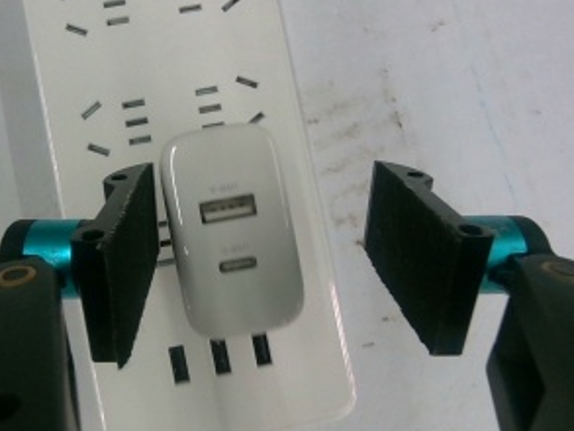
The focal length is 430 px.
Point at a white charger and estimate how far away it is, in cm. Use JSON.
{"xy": [224, 192], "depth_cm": 12.6}
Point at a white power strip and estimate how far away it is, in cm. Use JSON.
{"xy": [138, 63], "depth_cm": 14.5}
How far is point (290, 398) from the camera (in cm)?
14.1
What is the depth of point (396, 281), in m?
0.098
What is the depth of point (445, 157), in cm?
17.8
